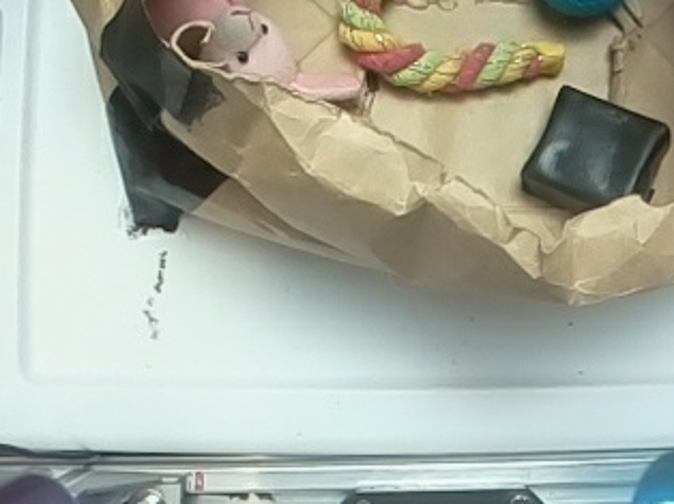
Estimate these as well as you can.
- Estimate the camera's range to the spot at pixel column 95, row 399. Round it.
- Around 28 cm
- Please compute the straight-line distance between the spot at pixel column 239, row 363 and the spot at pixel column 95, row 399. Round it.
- Around 6 cm
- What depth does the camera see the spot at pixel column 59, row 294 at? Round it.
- Around 28 cm
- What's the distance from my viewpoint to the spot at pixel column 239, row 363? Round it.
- Around 28 cm
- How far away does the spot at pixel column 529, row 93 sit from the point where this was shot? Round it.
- Around 29 cm
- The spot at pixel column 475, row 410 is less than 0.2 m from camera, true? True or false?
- False
